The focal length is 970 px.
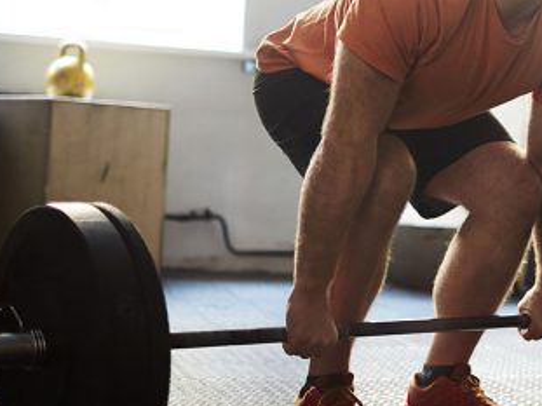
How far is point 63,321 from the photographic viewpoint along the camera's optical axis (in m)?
1.13

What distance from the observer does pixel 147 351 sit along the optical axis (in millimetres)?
1049

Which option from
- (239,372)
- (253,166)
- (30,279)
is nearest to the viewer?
(30,279)

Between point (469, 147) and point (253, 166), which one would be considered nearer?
point (469, 147)

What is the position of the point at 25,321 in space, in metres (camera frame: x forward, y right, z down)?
(1.21, -0.29, 0.14)

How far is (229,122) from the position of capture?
13.4ft

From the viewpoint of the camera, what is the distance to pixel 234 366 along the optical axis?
210cm

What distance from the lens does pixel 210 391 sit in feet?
6.05

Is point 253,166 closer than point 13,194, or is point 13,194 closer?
point 13,194

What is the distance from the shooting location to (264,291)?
347cm

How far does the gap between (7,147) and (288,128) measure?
209cm

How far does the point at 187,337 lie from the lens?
1.17m

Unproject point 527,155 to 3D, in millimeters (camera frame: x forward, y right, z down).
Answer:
(1535, 410, -75)

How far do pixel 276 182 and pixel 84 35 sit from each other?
99cm

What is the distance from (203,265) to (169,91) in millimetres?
727

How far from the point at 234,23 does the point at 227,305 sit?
1593 millimetres

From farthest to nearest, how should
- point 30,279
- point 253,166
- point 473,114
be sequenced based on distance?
point 253,166, point 473,114, point 30,279

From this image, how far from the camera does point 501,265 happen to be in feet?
5.03

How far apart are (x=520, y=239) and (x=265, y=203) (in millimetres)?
2620

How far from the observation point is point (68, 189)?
327 centimetres

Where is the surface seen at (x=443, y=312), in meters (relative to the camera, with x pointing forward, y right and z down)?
(1.60, 0.28, 0.18)

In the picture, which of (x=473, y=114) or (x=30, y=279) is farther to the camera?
(x=473, y=114)

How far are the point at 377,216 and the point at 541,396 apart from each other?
649mm
